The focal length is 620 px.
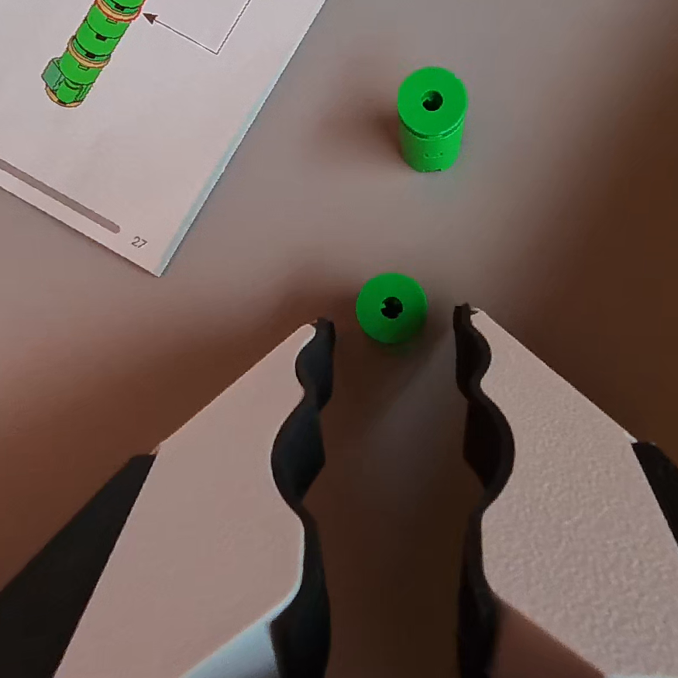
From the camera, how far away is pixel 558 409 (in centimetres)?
9.9

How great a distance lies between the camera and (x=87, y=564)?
78 mm

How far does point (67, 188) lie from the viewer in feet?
0.576

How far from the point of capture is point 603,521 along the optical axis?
77 mm

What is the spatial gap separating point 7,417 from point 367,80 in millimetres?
128

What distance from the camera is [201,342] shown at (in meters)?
0.166

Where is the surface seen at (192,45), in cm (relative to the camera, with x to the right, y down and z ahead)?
(-3.7, -7.7, 17.7)

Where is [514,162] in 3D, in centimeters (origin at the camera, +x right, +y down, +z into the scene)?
(4.6, -4.5, 16.1)

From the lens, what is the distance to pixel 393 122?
16.7 cm

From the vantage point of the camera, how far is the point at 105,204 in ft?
0.570

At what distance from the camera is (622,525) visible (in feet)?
0.251

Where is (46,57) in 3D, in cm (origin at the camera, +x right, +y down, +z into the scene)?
(-7.6, -7.4, 18.1)

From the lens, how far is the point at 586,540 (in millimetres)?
75
